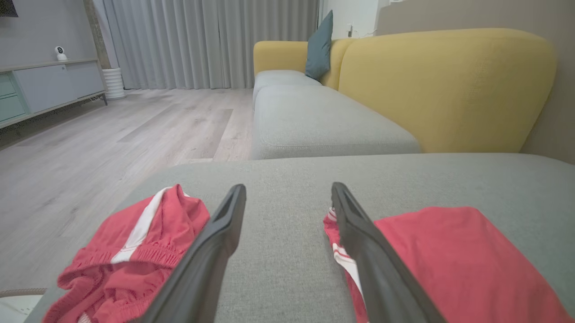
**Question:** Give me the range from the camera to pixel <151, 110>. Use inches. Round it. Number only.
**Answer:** 91

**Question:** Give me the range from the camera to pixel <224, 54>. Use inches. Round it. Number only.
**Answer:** 133

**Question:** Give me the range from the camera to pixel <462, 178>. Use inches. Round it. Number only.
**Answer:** 16

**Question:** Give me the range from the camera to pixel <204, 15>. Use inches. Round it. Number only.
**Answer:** 121

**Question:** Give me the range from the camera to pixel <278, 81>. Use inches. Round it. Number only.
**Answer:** 68

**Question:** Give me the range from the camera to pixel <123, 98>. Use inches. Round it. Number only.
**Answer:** 110

